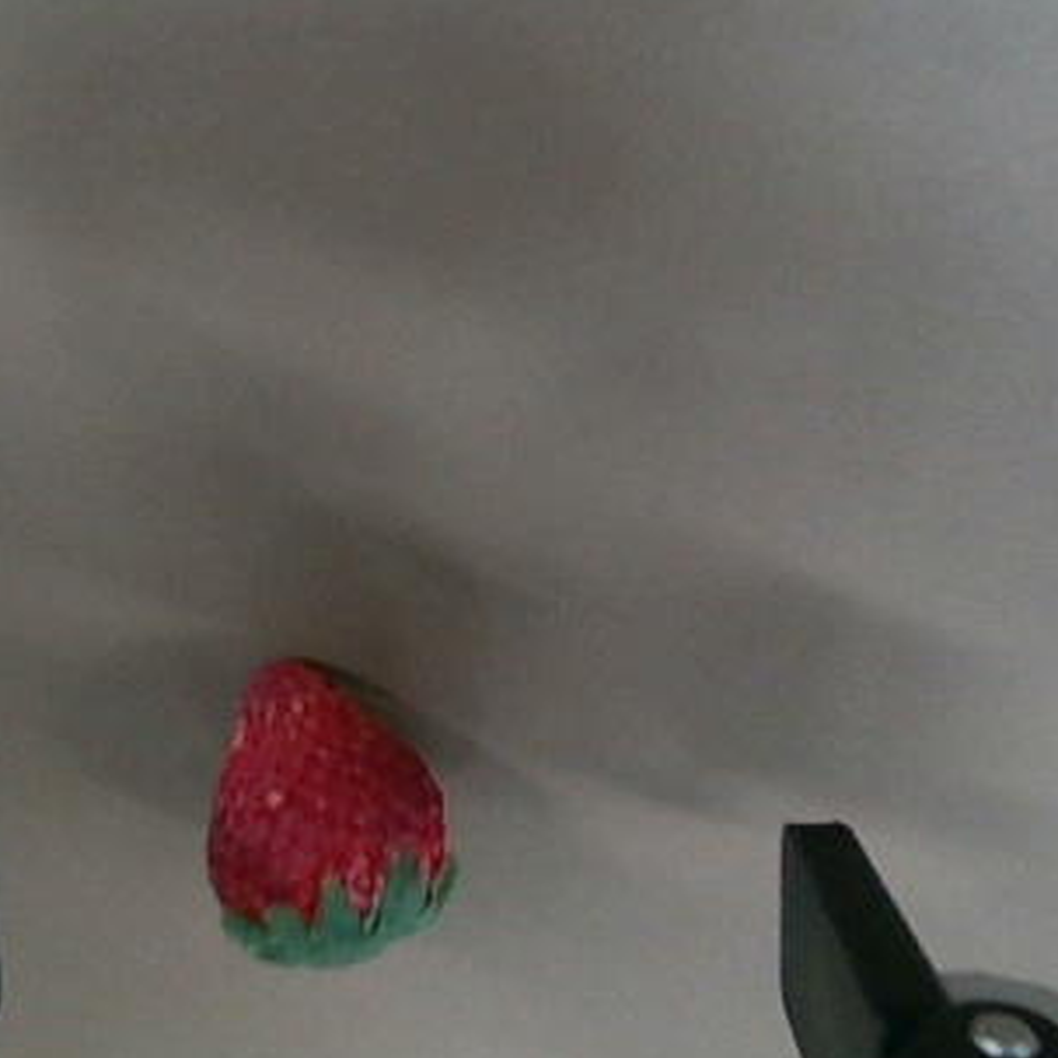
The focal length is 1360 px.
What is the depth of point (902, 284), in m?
0.15
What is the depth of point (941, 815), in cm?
17.7
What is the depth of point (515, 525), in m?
0.17
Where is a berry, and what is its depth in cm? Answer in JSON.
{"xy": [326, 818], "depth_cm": 16.1}
